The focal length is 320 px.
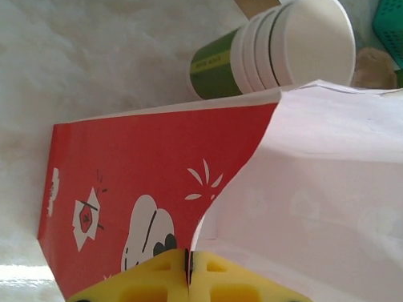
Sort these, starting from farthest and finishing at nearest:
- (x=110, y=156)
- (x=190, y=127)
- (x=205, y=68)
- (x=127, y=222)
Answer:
(x=205, y=68)
(x=110, y=156)
(x=127, y=222)
(x=190, y=127)

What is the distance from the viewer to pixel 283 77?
24.1 cm

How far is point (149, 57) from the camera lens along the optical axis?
335mm

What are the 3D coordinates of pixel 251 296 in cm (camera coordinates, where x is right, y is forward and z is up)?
(1.1, 7.2, -3.3)

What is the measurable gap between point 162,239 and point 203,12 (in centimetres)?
32.8

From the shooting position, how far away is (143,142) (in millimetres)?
125

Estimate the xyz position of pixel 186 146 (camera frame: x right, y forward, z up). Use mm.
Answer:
(-5, 101, 2)

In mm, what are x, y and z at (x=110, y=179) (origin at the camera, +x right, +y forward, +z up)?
(-43, 146, -13)

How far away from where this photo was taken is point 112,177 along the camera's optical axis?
0.472 feet

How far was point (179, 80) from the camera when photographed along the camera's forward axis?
358 mm

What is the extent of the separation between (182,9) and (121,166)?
27.2 centimetres

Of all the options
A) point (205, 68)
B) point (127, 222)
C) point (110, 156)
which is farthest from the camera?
point (205, 68)

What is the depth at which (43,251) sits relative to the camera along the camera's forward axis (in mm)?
248

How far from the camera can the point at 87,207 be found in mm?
167

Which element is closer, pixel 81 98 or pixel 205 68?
pixel 81 98

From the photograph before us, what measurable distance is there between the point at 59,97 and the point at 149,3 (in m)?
0.138

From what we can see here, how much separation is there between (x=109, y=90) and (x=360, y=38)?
462 mm

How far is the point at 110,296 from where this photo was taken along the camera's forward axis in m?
0.066

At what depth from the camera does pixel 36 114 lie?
10.89 inches

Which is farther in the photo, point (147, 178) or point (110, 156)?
point (110, 156)

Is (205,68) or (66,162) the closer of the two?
(66,162)

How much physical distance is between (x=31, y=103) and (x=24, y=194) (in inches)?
3.27
